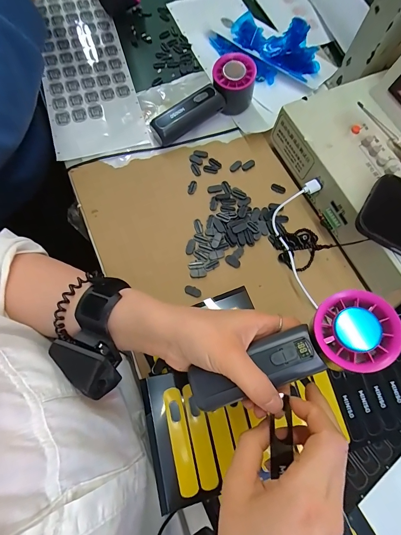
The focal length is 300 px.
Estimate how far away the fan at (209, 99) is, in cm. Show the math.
Opposite edges: (161, 146), (253, 60)
Actual span ~ 16.9 cm
Apparent span = sqrt((253 - 161)**2 + (146 - 60)**2) = 126 px
Depth = focal length * actual span / apparent span = 300 * 16.9 / 126 = 40.2 cm
